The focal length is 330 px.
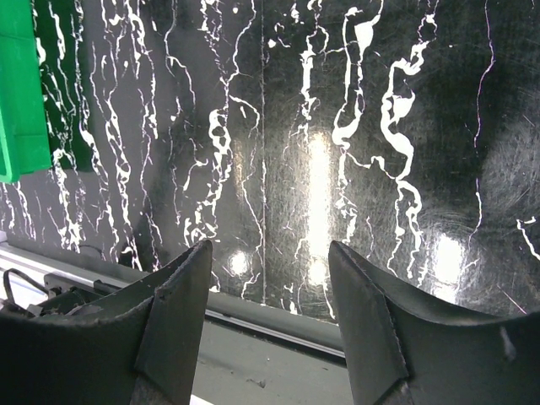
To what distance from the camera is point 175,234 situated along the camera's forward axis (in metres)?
0.395

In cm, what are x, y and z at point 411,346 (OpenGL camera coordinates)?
(2.7, -2.7, -6.4)

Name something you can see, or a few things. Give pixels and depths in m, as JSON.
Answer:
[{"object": "metal rail", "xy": [253, 325], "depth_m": 0.371}]

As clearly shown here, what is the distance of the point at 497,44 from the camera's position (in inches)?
8.38

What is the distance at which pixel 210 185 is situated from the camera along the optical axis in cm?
35.2

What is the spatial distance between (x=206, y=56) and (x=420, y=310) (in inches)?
12.39

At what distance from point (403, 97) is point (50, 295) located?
1.954ft

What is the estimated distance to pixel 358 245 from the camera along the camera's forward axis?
0.289 metres

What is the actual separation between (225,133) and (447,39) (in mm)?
202

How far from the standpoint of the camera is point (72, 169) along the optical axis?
466 mm

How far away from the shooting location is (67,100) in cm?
43.9

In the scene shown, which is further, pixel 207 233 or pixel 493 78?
pixel 207 233

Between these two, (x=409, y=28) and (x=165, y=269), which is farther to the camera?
(x=409, y=28)

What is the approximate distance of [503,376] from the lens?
0.142 ft

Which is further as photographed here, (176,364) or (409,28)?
(409,28)

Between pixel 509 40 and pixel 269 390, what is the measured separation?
38.7cm

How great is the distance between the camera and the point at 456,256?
9.94 inches

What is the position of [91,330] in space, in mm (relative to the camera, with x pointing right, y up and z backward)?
(-29, -20, -53)
